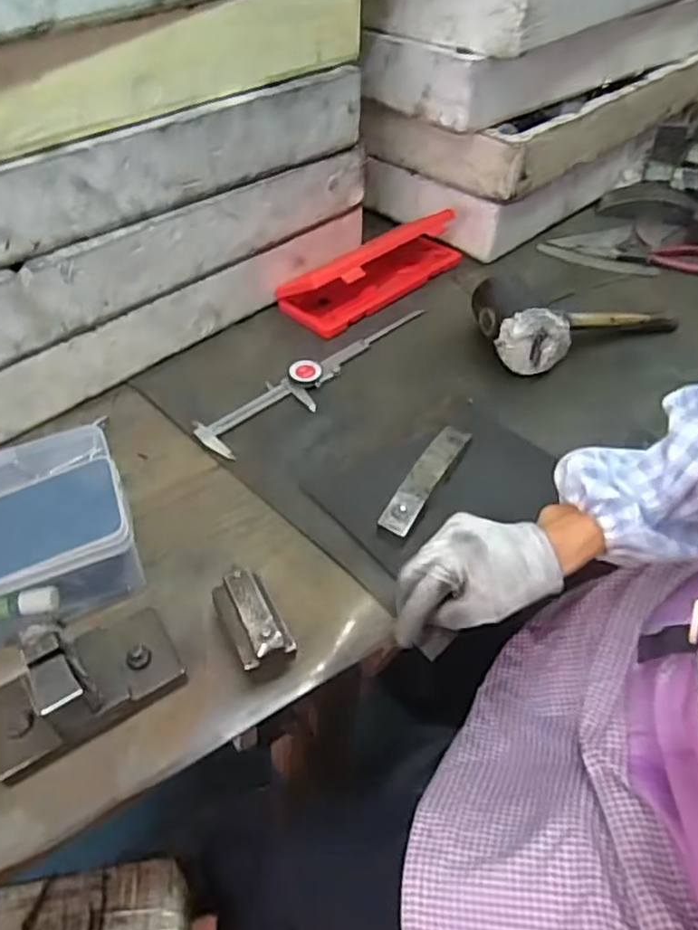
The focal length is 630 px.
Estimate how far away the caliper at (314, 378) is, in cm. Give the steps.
Edges: (204, 447), (425, 310)
Actual size ≈ 29.2 cm
Size in the image = √((425 - 204)² + (447 - 310)²) = 260 px
Depth = focal length · actual size / size in the image = 630 · 29.2 / 260 = 70.8 cm
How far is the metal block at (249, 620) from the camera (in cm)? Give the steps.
Edges: (230, 569), (279, 665)
Actual size ≈ 7.9 cm
Size in the image = √((279 - 230)² + (665 - 569)²) = 108 px
Depth = focal length · actual size / size in the image = 630 · 7.9 / 108 = 46.1 cm
